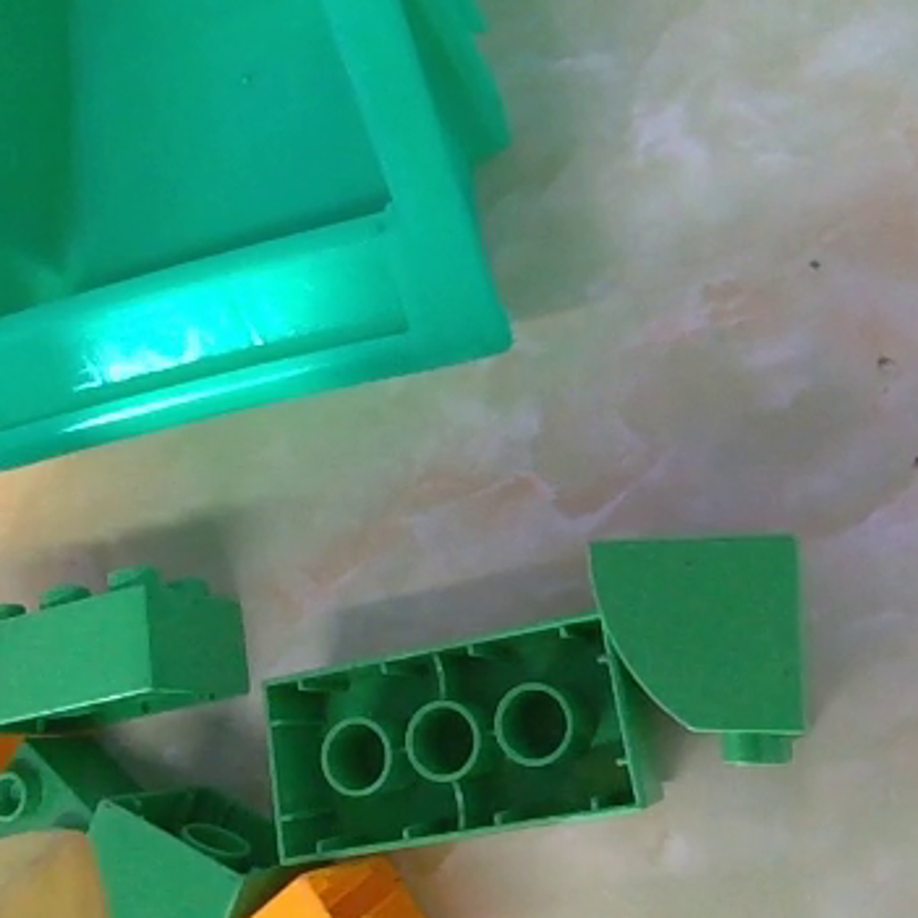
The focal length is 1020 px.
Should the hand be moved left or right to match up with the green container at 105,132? Left
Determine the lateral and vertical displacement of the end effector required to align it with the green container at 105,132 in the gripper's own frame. 9.9 centimetres to the left / 4.4 centimetres up
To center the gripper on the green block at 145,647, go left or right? Left
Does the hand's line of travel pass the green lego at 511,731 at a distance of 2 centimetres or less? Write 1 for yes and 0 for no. 0
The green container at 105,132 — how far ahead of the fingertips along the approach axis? 19.0 centimetres
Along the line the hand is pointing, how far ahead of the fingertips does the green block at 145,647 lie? 8.1 centimetres
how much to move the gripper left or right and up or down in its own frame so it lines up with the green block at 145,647 6.5 centimetres to the left / 3.1 centimetres down
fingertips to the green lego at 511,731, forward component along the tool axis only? 6.5 centimetres
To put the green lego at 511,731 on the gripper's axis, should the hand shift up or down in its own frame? Down
